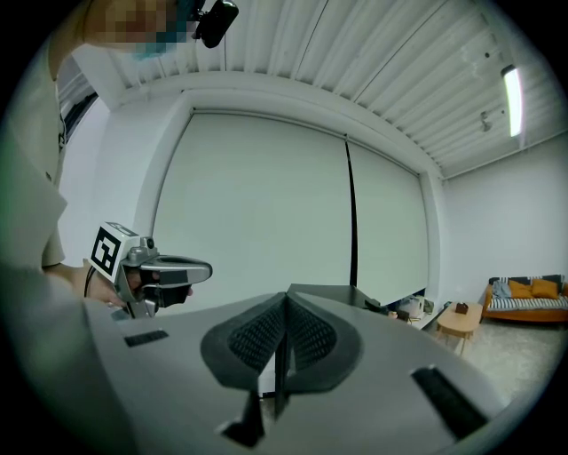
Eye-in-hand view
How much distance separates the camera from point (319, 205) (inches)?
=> 46.8 inches
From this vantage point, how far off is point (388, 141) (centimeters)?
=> 136.3 centimeters
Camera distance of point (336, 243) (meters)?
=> 1.185 meters
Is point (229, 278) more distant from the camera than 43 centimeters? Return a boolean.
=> true
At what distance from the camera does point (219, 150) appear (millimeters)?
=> 1025 millimeters
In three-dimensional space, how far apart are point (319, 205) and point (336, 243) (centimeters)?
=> 38.7 centimeters
